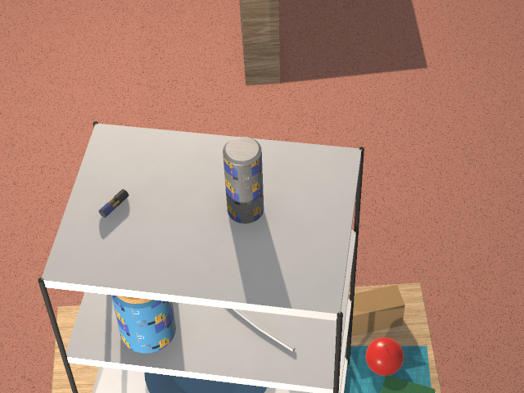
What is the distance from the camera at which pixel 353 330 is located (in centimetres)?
215.6

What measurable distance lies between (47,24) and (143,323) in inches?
103.19

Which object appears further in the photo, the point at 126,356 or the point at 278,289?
the point at 126,356

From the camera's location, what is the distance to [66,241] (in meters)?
1.56

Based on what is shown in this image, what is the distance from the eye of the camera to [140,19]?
13.194 feet

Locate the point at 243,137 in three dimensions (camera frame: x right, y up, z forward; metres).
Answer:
(-0.025, 0.080, 1.499)

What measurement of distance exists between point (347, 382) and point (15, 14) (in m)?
2.46

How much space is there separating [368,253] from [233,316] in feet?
5.36

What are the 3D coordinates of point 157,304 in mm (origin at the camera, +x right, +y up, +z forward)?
(-151, -156, 1583)

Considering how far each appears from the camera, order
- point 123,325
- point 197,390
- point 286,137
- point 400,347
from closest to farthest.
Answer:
point 123,325, point 197,390, point 400,347, point 286,137

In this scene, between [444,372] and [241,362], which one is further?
[444,372]

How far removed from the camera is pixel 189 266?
1.53 metres

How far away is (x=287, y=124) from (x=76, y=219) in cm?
211.9

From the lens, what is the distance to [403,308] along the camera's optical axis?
213.7 cm

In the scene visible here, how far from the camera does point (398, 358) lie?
81.57 inches

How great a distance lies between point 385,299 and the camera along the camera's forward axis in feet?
7.02

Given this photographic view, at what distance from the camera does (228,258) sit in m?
1.53
